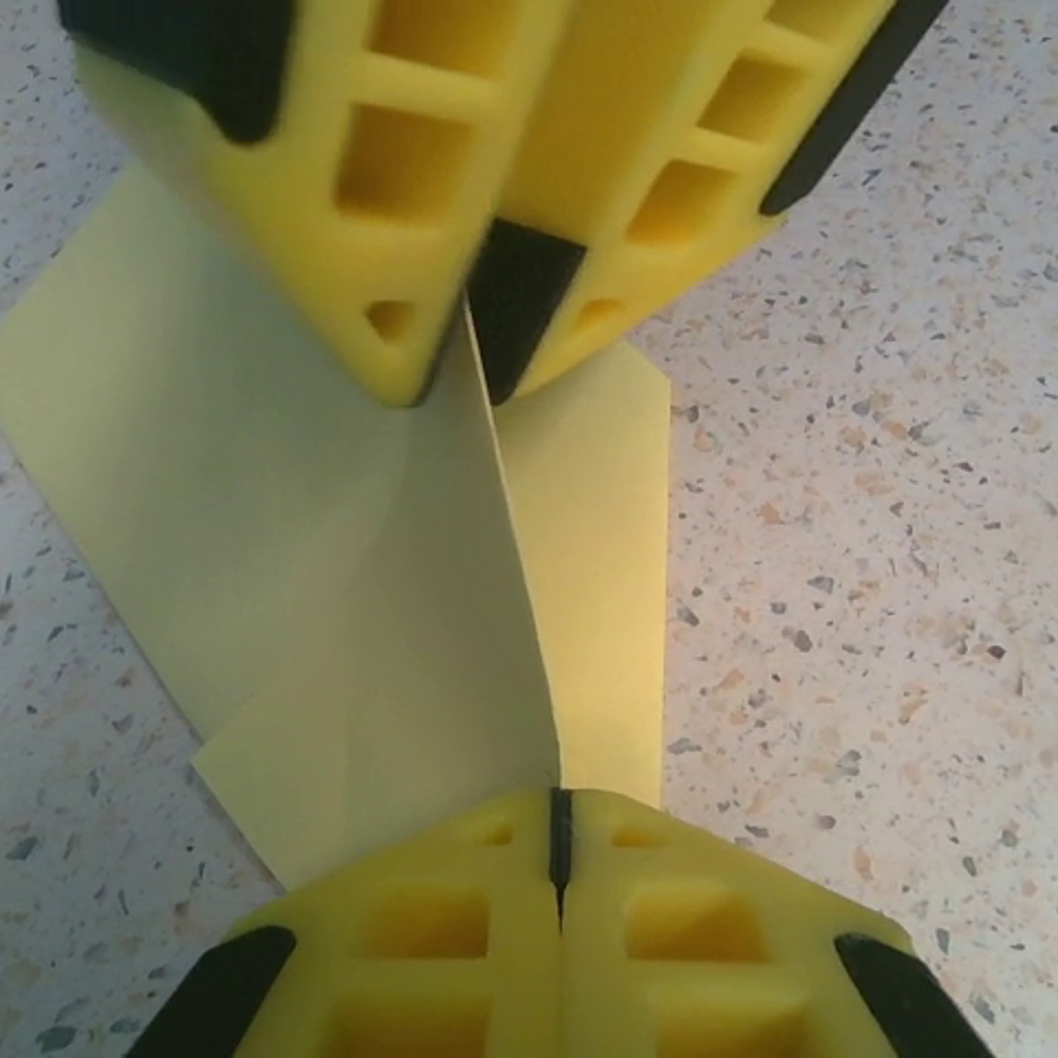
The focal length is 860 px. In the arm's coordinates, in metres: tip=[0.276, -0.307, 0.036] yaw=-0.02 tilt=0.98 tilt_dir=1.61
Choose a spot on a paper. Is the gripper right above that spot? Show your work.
Paper: at (309, 556)
Going straight down, the gripper lands at: (580, 872)
Error right in the image ≈ -0.042 m
Error up in the image ≈ 0.045 m
Image right, in the arm's axes = (cos(yaw), sin(yaw)) = (cos(-0.02), sin(-0.02)) = (1.000, -0.020)
Image up, in the arm's axes = (-sin(yaw), cos(yaw)) = (0.020, 1.000)
Move = error right · image right + error up · image up = -0.042 · (1.000, -0.020) + 0.045 · (0.020, 1.000) = (-0.041, 0.046) m
Goal = tip + move = (0.276, -0.307) + (-0.041, 0.046) = (0.235, -0.261) m
Length of the move = √((-0.041)² + 0.046²) = 0.062 m
Lined up (within 0.02 m)? 0.062 ≥ 0.02, so no
